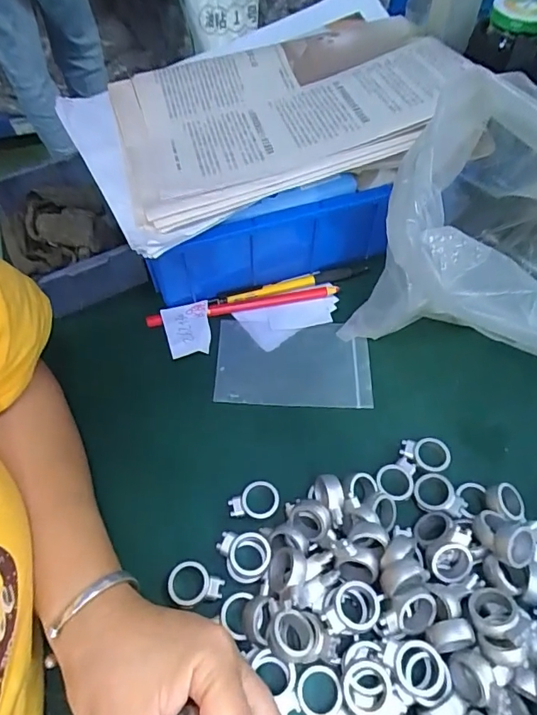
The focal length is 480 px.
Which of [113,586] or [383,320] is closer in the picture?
[113,586]

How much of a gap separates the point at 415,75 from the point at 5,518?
415mm

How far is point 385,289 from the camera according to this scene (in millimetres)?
398

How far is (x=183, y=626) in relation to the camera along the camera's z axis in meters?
0.23

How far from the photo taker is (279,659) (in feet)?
0.89

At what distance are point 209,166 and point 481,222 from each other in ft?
0.77

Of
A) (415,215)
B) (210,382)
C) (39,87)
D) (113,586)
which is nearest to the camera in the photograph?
(113,586)

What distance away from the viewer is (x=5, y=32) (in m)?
1.48

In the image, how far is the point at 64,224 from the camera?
0.39 meters

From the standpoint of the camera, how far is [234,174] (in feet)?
1.22

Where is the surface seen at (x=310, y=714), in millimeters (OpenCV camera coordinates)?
(23, 196, 262)

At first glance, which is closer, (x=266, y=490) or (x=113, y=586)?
(x=113, y=586)

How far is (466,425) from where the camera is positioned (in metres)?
0.36

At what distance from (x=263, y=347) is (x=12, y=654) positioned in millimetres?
263

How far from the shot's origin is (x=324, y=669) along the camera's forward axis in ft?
0.90

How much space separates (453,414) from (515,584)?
0.397 ft

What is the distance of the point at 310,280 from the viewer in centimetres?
43.8

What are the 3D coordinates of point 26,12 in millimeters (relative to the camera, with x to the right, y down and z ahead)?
(-758, -1081, 1498)

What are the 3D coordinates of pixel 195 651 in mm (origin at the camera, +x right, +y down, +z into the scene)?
(-33, 133, 216)

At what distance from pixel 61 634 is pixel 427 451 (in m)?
0.25

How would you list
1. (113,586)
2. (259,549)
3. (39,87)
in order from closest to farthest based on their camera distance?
1. (113,586)
2. (259,549)
3. (39,87)

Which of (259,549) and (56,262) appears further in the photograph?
(56,262)

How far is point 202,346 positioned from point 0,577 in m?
0.22
